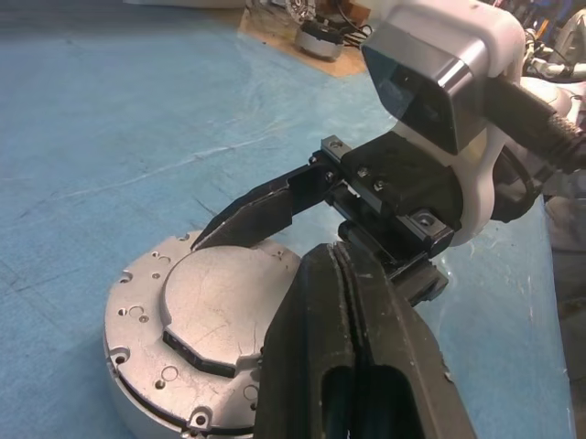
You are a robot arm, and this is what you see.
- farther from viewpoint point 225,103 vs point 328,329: point 225,103
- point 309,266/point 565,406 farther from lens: point 565,406
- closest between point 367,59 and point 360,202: point 367,59
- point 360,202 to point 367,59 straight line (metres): 0.068
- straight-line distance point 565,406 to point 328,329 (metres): 0.226
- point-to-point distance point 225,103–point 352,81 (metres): 0.281
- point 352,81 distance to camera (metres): 0.584
